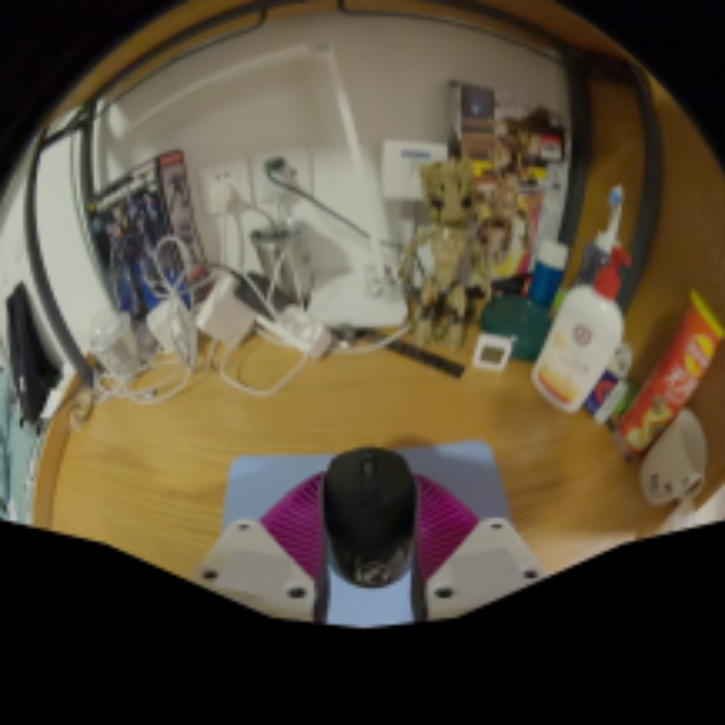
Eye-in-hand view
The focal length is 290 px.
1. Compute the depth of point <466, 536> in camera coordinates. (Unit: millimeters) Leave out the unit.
90
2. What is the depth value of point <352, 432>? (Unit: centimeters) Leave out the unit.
29.8
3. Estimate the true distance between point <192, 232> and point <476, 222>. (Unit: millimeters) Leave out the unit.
450
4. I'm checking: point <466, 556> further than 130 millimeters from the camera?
Nope
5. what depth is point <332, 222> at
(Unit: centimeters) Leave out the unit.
43.1
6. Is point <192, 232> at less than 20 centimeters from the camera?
Nope
